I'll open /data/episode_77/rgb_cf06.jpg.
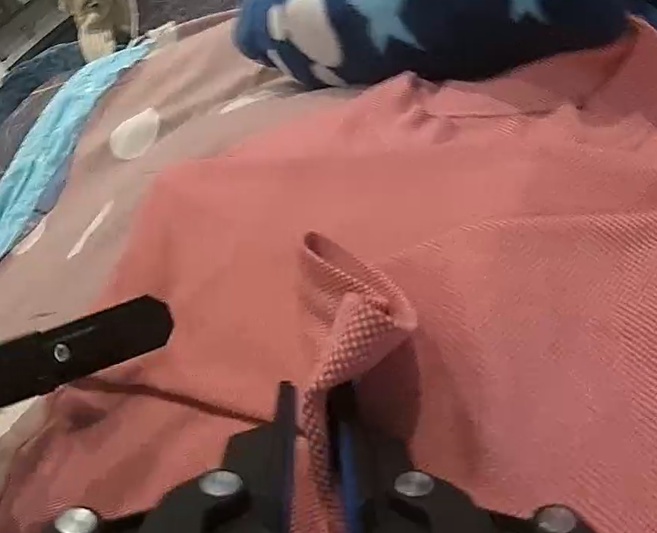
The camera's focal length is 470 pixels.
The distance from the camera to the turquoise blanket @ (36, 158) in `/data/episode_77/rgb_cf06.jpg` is 56.7cm.
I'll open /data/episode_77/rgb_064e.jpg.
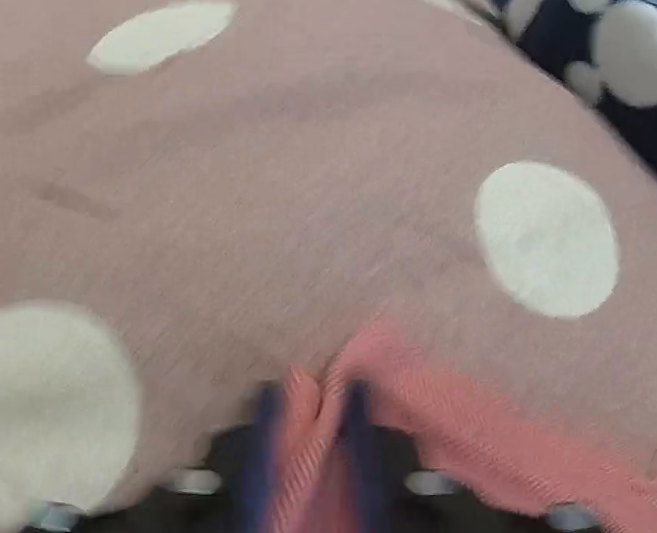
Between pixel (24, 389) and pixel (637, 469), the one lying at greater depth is pixel (637, 469).
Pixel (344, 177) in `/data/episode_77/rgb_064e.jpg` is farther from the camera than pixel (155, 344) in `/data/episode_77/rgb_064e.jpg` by 3.6cm.
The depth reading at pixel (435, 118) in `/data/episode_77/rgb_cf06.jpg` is 20.7cm.
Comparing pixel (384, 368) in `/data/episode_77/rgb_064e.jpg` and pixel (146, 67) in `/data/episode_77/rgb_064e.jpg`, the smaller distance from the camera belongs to pixel (384, 368) in `/data/episode_77/rgb_064e.jpg`.
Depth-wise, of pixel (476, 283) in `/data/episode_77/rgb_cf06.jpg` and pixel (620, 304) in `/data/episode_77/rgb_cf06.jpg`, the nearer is pixel (620, 304) in `/data/episode_77/rgb_cf06.jpg`.
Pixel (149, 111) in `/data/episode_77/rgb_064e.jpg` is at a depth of 16.2cm.
